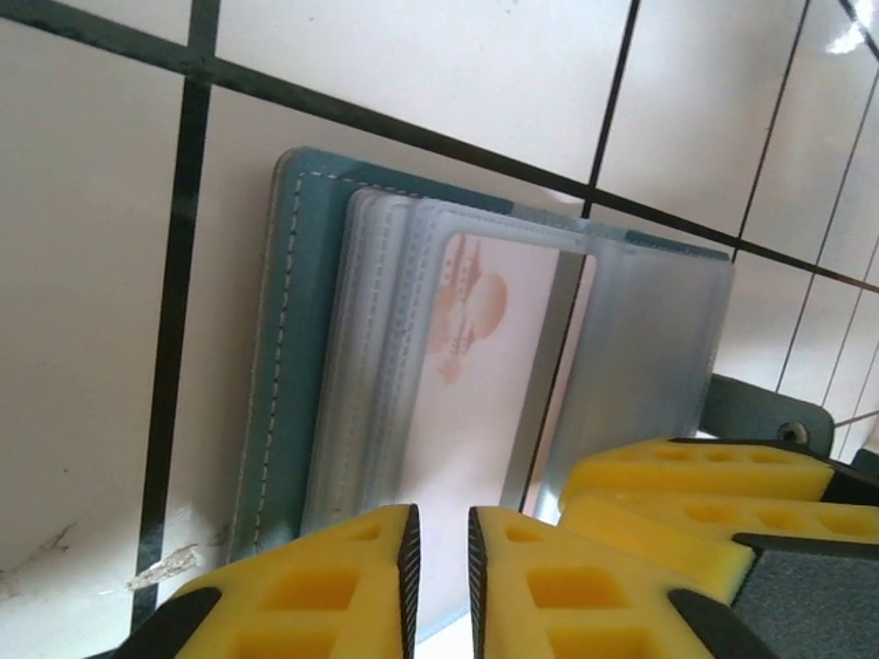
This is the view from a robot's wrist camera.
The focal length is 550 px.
Along the tool axis, the pink credit card located at (481, 343) sits beyond the tool tip by 1.0 in.
The end effector points straight at the pink credit card located at (481, 343) after shifting 0.3 in right and 0.9 in up.
